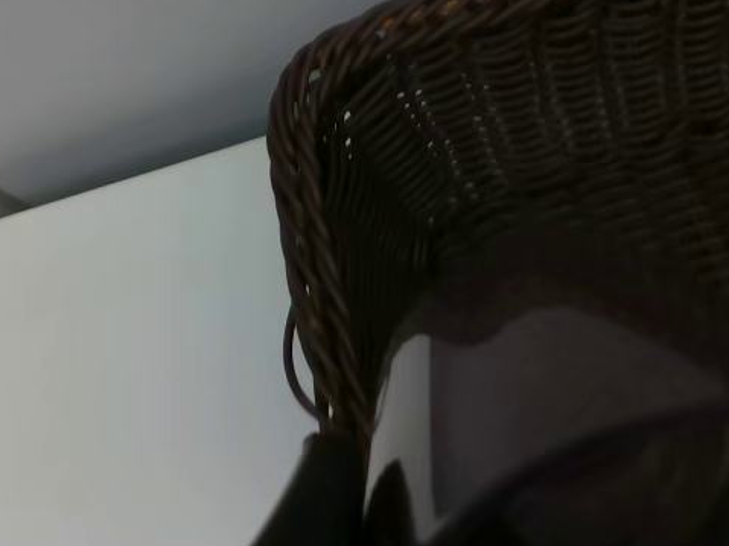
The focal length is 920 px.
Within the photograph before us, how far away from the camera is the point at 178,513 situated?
34.9 centimetres

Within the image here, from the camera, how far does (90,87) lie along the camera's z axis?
1.213ft

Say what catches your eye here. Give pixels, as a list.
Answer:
- cup (548, 403)

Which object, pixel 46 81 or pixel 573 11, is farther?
pixel 46 81

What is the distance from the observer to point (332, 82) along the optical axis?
27.6cm

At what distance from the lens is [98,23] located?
33.5cm

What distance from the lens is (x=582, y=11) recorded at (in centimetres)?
28.0

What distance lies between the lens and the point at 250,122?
41.2 centimetres

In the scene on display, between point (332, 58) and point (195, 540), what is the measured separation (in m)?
0.184

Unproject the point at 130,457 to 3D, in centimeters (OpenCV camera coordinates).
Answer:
(-8.9, 7.0, 35.7)

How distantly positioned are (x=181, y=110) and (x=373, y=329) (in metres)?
0.166

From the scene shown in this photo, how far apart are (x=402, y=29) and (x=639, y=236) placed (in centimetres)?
12.1

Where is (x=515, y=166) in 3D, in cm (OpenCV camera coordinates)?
(5.4, -3.8, 33.3)

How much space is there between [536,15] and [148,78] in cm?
16.6

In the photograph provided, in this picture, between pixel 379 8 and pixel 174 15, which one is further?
pixel 174 15

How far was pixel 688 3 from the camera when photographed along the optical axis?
286 millimetres

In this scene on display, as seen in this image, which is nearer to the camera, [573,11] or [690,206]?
[573,11]

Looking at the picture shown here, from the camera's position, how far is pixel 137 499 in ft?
1.157
